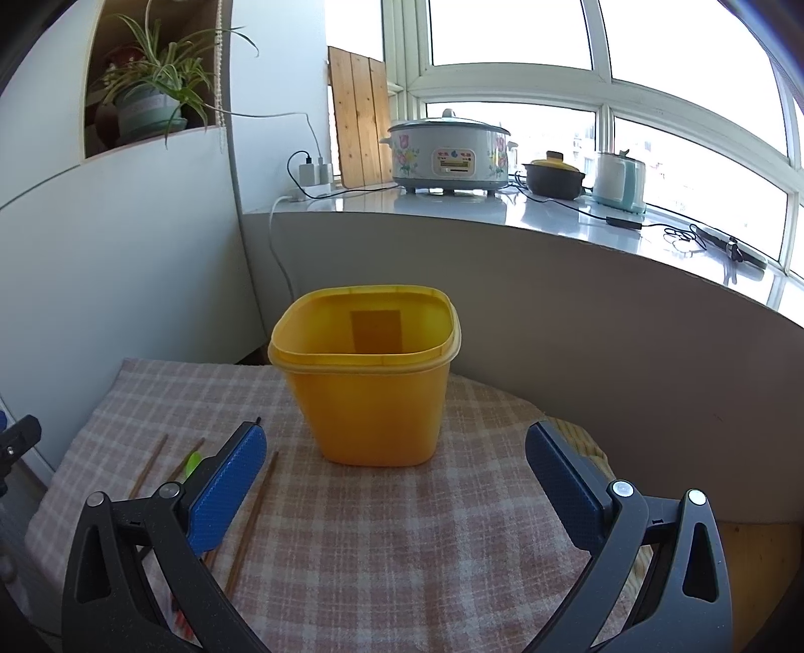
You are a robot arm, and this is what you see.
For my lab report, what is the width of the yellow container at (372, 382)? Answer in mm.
That'd be about 116 mm.
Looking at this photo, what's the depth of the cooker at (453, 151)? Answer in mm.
That's 489 mm.
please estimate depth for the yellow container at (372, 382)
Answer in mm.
Close to 201 mm.
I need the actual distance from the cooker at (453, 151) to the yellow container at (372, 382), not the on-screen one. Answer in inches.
Straight line: 18.9 in.
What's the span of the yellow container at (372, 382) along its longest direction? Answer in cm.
It's 16.8 cm long.
